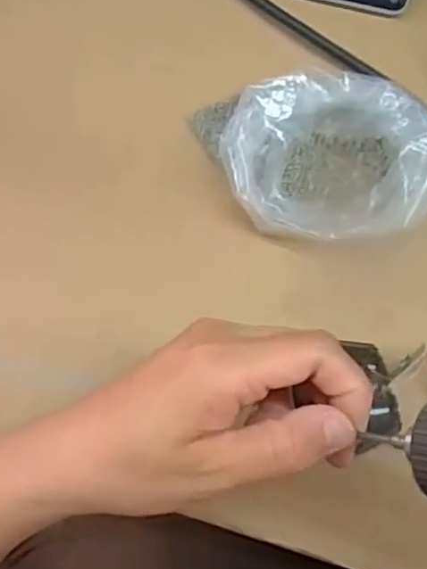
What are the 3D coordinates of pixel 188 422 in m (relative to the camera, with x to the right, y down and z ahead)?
(-0.010, 0.049, 0.239)

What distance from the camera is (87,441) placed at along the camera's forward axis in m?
0.251

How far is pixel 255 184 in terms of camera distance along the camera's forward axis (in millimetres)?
358

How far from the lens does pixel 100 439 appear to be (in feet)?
0.816

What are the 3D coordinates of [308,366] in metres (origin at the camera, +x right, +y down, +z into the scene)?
(0.033, 0.029, 0.244)

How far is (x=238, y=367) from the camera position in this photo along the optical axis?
239mm

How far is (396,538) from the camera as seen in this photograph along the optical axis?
1.195 ft

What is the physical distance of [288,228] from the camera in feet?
1.180

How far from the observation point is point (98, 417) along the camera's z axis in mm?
253

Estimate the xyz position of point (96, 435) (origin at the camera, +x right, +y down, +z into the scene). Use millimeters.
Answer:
(-46, 57, 250)

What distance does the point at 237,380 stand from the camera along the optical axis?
0.783 ft

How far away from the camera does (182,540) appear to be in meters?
0.405
